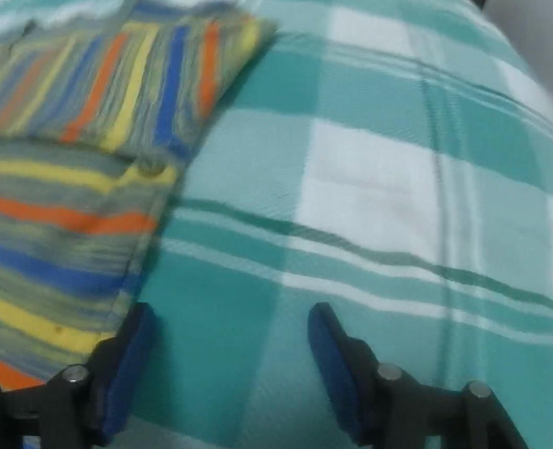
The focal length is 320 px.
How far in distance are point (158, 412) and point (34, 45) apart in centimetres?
33.7

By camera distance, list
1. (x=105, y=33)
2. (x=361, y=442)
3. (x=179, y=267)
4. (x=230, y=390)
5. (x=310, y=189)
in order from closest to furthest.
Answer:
1. (x=361, y=442)
2. (x=230, y=390)
3. (x=179, y=267)
4. (x=310, y=189)
5. (x=105, y=33)

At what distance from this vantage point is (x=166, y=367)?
0.104m

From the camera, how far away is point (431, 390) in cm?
7.3

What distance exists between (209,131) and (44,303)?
12.2cm

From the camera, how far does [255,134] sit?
16.9cm

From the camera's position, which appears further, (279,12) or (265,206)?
(279,12)

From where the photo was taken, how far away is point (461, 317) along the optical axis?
4.90 inches

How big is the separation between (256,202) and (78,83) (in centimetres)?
16.0

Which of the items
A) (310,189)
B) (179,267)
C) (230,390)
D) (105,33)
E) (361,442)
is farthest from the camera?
(105,33)

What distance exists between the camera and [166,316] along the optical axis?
0.113 m

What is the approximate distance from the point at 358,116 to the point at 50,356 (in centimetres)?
20.0

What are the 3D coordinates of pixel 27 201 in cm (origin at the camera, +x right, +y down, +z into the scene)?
(-12.5, -1.2, 12.6)

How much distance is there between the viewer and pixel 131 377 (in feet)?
0.256

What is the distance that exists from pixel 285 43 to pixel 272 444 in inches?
9.71

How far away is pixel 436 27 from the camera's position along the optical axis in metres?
0.257

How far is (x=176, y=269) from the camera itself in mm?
123

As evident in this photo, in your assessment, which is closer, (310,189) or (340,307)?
(340,307)

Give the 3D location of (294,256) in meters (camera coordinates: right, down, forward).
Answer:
(0.007, 0.013, 0.132)

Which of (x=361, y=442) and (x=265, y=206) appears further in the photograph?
(x=265, y=206)

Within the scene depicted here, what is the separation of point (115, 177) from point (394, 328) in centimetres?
13.9

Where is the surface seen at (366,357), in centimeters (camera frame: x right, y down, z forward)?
(2.7, 3.8, 8.5)

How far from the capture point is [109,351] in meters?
0.078
